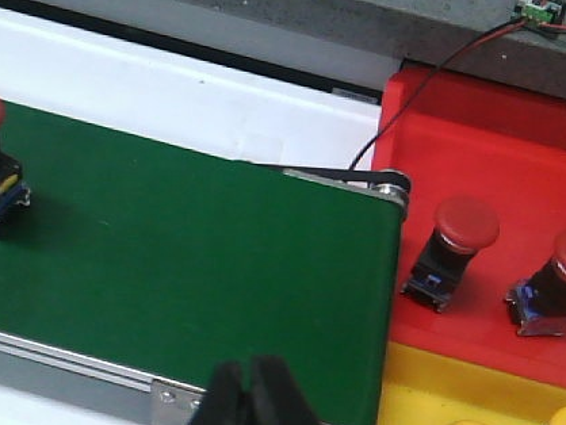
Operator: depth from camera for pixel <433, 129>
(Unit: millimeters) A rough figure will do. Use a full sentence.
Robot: The range from the camera to pixel <433, 129> is 553 mm.
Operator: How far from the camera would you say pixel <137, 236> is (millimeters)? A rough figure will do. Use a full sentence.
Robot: The z-distance from the camera to pixel <137, 236> is 363 mm.
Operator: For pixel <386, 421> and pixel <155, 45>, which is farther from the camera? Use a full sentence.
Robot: Of pixel <386, 421> and pixel <155, 45>, the more remote from the camera is pixel <155, 45>.
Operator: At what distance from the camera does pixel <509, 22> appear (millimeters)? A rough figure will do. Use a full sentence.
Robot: The camera sees pixel <509, 22> at a depth of 487 mm.
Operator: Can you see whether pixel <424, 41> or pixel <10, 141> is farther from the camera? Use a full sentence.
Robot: Comparing pixel <10, 141> and pixel <424, 41>, the more distant object is pixel <424, 41>.
